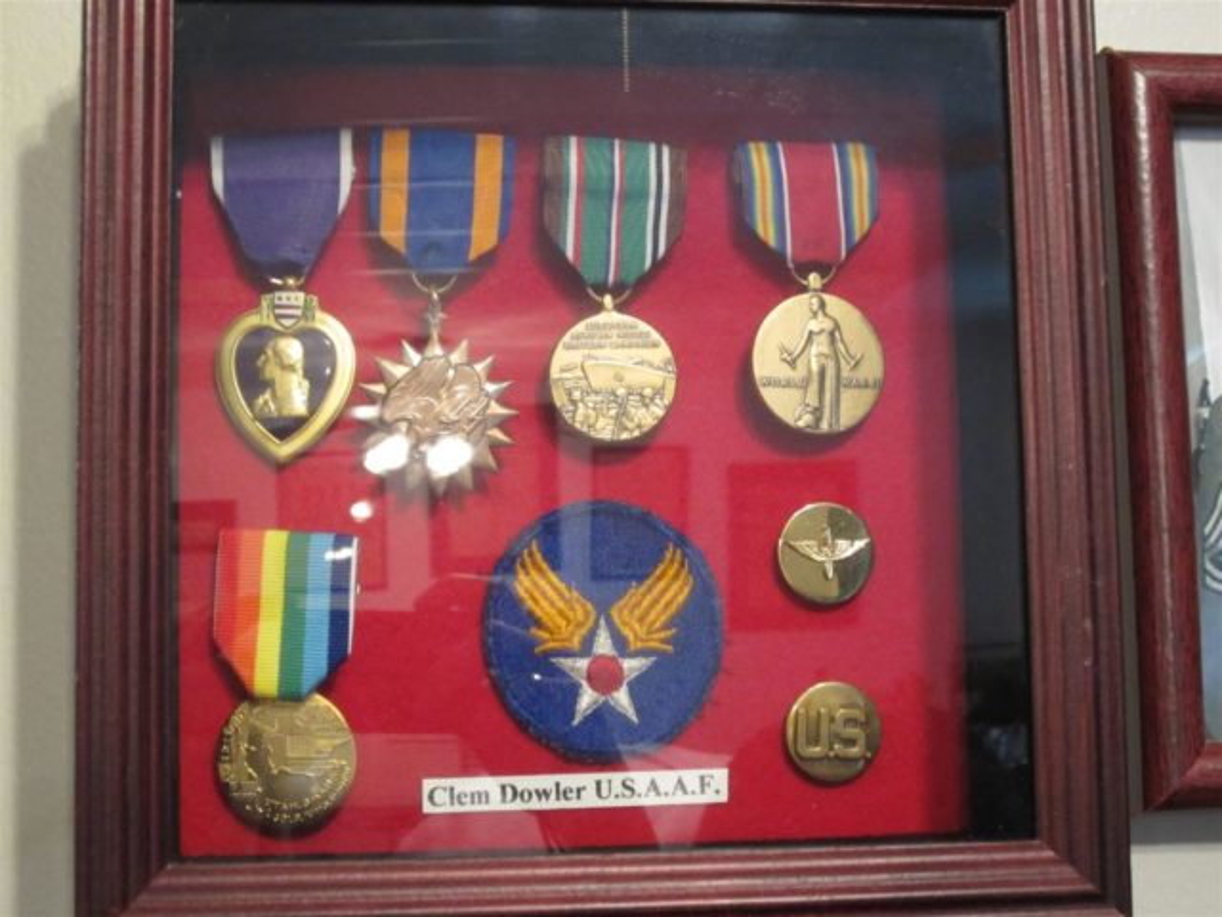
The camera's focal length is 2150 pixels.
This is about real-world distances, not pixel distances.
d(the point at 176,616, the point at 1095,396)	223 mm
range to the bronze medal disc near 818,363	527 mm
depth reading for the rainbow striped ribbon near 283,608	506 mm
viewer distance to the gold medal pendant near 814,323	530 mm
